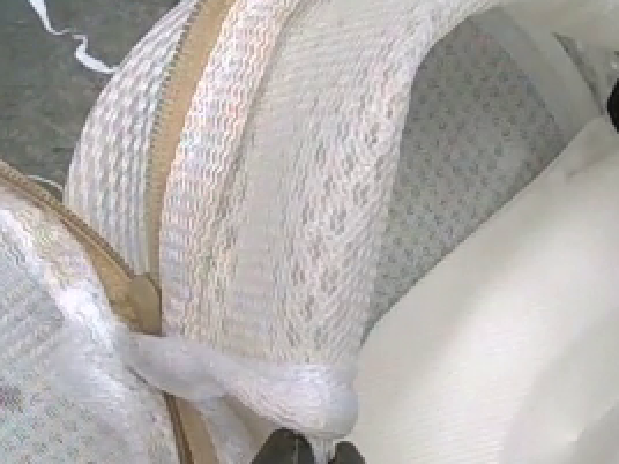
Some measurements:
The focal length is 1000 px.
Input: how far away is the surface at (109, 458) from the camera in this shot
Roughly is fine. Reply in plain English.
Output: It's 0.17 metres away.
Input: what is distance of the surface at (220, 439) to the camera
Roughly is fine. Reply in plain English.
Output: 0.16 metres or so.
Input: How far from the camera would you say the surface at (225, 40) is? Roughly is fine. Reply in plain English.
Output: Depth: 0.16 metres.
